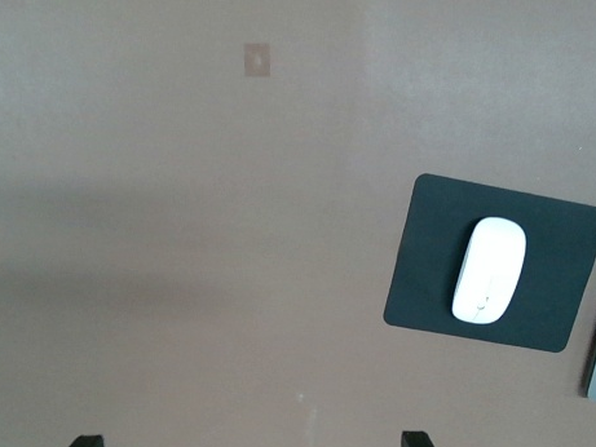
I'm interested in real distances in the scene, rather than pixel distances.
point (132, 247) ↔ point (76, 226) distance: 0.058 m
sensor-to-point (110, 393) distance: 0.526 m
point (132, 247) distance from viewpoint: 0.502 m
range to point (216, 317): 0.518 m
